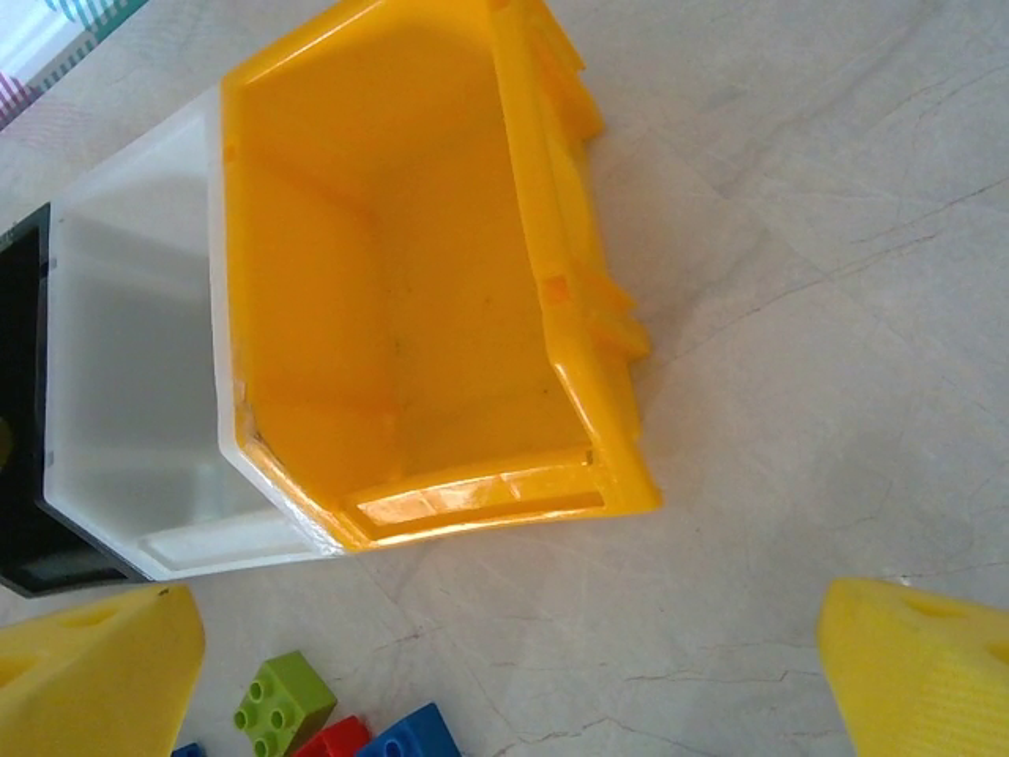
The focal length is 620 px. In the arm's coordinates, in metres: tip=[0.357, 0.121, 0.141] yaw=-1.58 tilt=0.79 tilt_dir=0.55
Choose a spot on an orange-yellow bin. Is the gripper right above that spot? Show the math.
Orange-yellow bin: at (435, 335)
Going straight down, the gripper lands at: (691, 550)
Error right in the picture ≈ -0.097 m
Error up in the picture ≈ 0.084 m
Picture right, in the arm's axes = (cos(yaw), sin(yaw)) = (cos(-1.58), sin(-1.58)) = (-0.009, -1.000)
Picture up, in the arm's axes = (-sin(yaw), cos(yaw)) = (1.000, -0.009)
Move = error right × picture right + error up × picture up = -0.097 × (-0.009, -1.000) + 0.084 × (1.000, -0.009) = (0.085, 0.096) m
Goal = tip + move = (0.357, 0.121) + (0.085, 0.096) = (0.442, 0.217) m
Distance to move = √(0.085² + 0.096²) = 0.128 m
Lined up (within 0.02 m)? 0.128 ≥ 0.02, so no
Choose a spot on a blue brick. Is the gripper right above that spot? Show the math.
Blue brick: at (429, 726)
Going straight down, the gripper lands at: (691, 550)
Error right in the picture ≈ -0.100 m
Error up in the picture ≈ -0.068 m
Picture right, in the arm's axes = (cos(yaw), sin(yaw)) = (cos(-1.58), sin(-1.58)) = (-0.009, -1.000)
Picture up, in the arm's axes = (-sin(yaw), cos(yaw)) = (1.000, -0.009)
Move = error right × picture right + error up × picture up = -0.100 × (-0.009, -1.000) + (-0.068) × (1.000, -0.009) = (-0.067, 0.101) m
Goal = tip + move = (0.357, 0.121) + (-0.067, 0.101) = (0.290, 0.222) m
Distance to move = √((-0.067)² + 0.101²) = 0.121 m
Lined up (within 0.02 m)? 0.121 ≥ 0.02, so no
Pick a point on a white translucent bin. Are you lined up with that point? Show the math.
White translucent bin: at (137, 473)
Going straight down, the gripper lands at: (691, 550)
Error right in the picture ≈ -0.229 m
Error up in the picture ≈ 0.030 m
Picture right, in the arm's axes = (cos(yaw), sin(yaw)) = (cos(-1.58), sin(-1.58)) = (-0.009, -1.000)
Picture up, in the arm's axes = (-sin(yaw), cos(yaw)) = (1.000, -0.009)
Move = error right × picture right + error up × picture up = -0.229 × (-0.009, -1.000) + 0.030 × (1.000, -0.009) = (0.032, 0.229) m
Goal = tip + move = (0.357, 0.121) + (0.032, 0.229) = (0.389, 0.350) m
Distance to move = √(0.032² + 0.229²) = 0.231 m
Lined up (within 0.02 m)? 0.231 ≥ 0.02, so no
